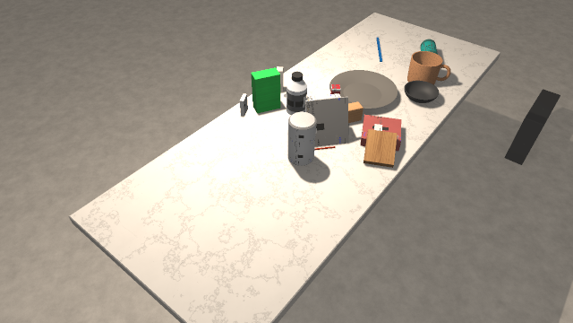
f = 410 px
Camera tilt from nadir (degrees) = 46 deg
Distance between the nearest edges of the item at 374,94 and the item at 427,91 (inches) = 0.8 inches
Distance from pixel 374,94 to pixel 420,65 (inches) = 6.2 inches
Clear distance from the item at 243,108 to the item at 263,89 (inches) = 0.7 inches
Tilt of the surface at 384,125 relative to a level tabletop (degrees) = 0 deg
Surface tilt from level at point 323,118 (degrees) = 67 deg
